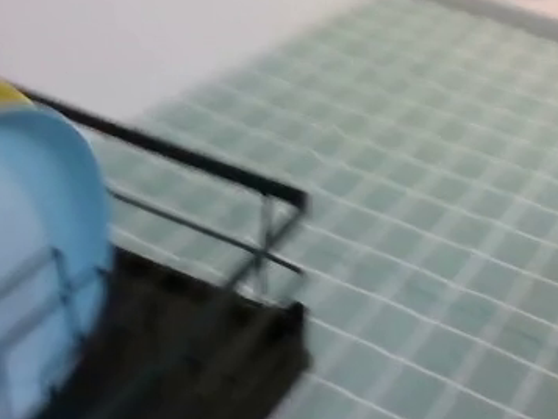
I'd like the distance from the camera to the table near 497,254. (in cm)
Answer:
75.2 centimetres
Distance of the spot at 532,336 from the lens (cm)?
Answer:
66.6 centimetres
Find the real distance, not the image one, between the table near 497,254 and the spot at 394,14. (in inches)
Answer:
21.0 inches
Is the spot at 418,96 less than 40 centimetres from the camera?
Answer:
no
